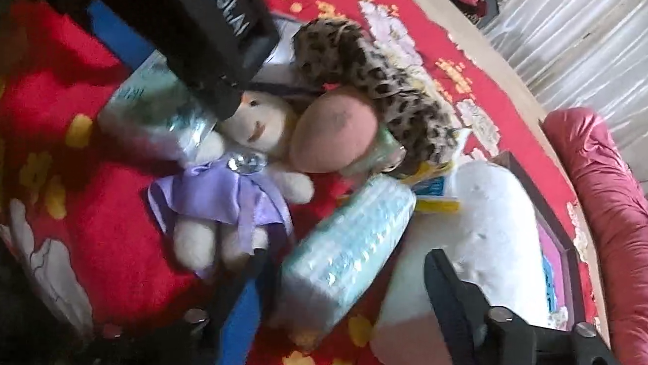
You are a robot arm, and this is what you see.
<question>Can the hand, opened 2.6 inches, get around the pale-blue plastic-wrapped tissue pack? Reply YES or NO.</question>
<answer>YES</answer>
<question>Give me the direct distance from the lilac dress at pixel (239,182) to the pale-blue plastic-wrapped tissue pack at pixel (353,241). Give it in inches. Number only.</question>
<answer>2.0</answer>
